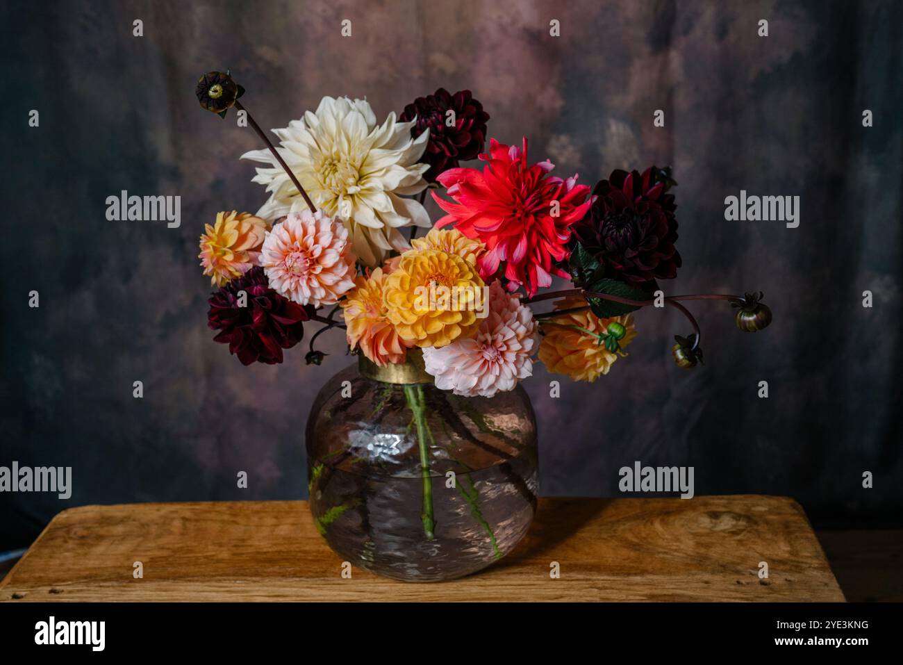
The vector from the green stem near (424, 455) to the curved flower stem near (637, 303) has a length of 0.24 m.
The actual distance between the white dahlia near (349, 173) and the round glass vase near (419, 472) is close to 0.28 m.
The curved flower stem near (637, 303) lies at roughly 1.16 m from the camera.
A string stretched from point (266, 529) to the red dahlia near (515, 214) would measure 0.49 m.
